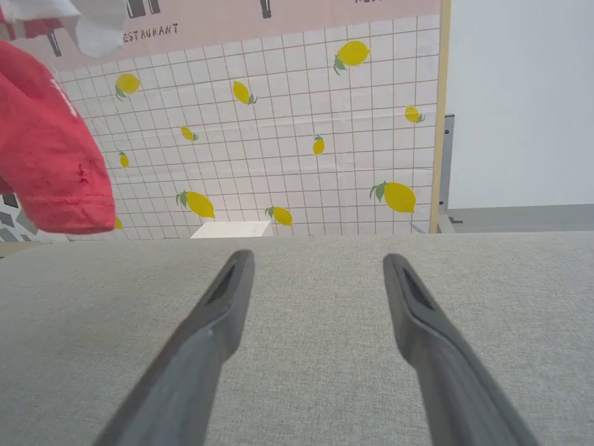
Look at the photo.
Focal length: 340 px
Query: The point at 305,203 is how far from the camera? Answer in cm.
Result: About 97.3cm.
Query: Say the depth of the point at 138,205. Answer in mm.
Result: About 1108mm.
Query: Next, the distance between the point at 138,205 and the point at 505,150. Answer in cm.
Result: About 115.0cm.
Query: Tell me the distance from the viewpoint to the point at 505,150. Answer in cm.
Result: About 96.1cm.
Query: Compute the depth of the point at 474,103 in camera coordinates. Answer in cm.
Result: About 92.4cm.
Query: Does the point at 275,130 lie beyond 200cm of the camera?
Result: No.
